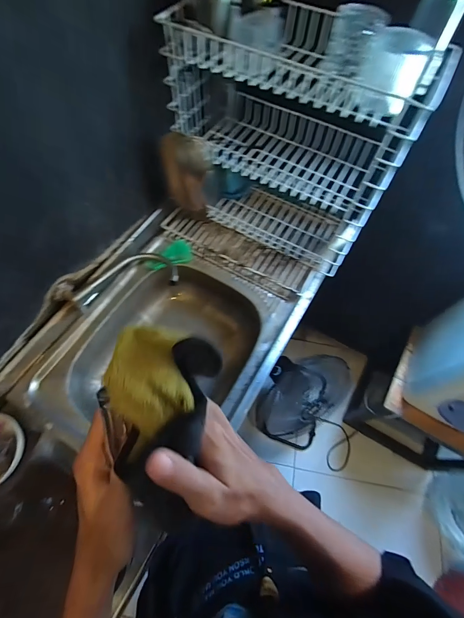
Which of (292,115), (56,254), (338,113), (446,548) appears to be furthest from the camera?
(446,548)

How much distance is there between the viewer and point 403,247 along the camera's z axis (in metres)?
1.12

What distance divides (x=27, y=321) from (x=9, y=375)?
0.12m

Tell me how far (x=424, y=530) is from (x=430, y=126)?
1.49 m

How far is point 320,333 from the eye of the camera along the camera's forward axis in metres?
1.55

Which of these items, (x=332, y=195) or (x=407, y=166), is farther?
(x=407, y=166)

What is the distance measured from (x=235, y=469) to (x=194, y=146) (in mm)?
669

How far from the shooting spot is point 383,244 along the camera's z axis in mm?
1199

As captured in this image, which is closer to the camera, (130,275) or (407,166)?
(130,275)

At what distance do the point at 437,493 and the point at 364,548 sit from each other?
1257 mm

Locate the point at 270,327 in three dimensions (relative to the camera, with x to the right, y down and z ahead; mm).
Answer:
(98, 48, 762)

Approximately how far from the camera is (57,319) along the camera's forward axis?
71.2cm

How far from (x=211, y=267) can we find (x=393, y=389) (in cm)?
76.9

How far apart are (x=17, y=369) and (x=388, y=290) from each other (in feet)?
4.08

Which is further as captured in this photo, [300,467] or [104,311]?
[300,467]

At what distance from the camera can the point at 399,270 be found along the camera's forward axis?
1142 millimetres

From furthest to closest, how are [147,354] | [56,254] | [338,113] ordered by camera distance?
1. [56,254]
2. [338,113]
3. [147,354]

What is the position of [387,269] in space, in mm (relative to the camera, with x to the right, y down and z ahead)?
(618, -156, 1193)

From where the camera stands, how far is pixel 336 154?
0.76 m

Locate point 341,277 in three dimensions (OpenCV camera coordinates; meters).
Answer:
(0.508, -0.148, 1.395)

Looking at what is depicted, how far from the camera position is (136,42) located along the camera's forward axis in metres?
0.54

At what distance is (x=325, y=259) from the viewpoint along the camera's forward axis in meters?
0.82

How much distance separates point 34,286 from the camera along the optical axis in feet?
2.19
